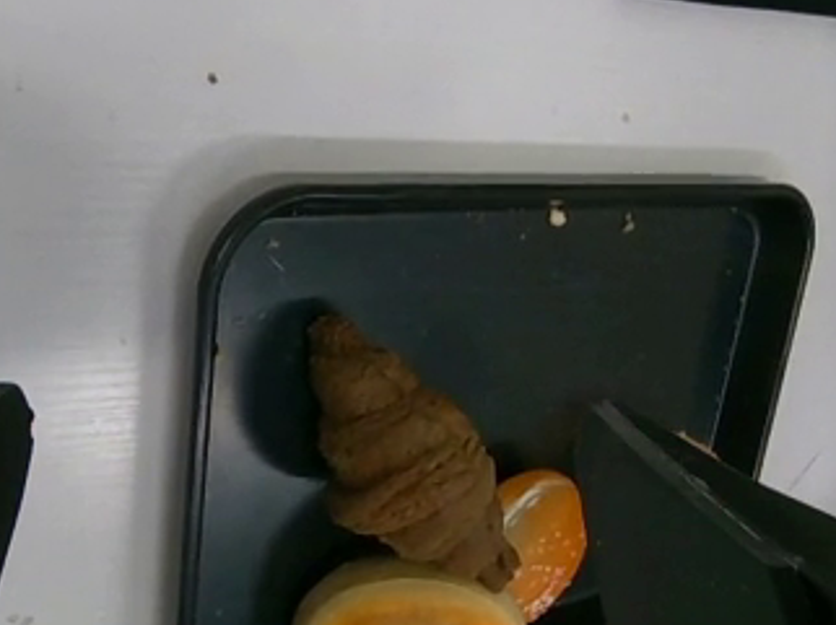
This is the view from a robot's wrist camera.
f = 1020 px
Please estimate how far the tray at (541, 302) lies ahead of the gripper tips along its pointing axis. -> ~205 millimetres
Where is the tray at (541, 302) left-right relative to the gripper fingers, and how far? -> Right: 94 millimetres
